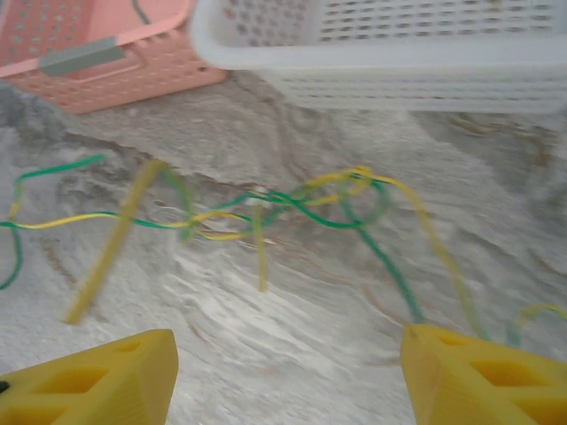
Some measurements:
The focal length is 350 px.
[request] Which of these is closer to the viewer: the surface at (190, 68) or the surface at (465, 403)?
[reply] surface at (465, 403)
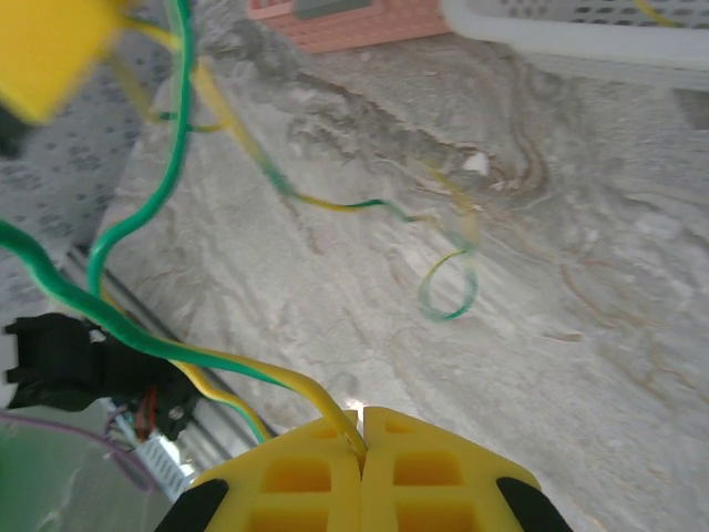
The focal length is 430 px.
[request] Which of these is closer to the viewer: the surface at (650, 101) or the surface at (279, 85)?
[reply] surface at (650, 101)
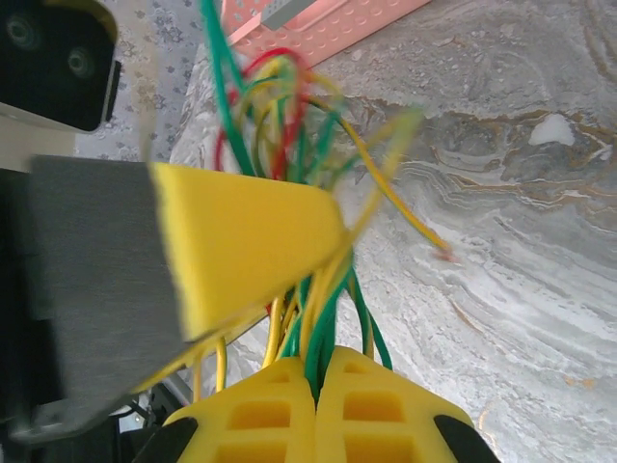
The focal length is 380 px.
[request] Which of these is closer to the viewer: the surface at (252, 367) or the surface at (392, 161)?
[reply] surface at (392, 161)
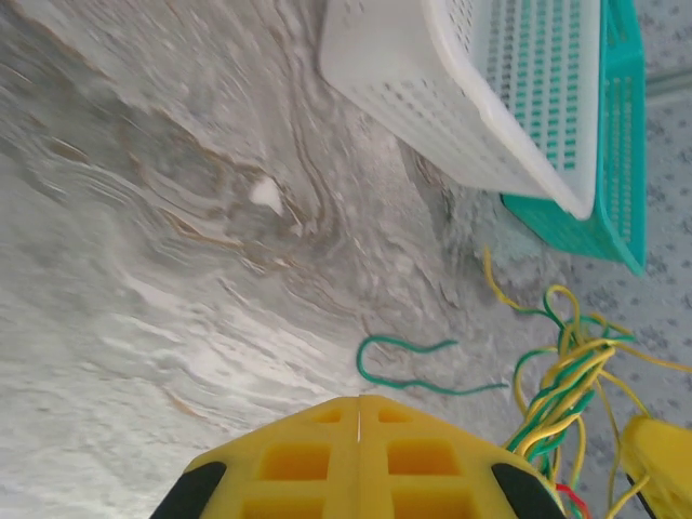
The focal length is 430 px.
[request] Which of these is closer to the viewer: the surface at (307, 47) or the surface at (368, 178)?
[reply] surface at (307, 47)
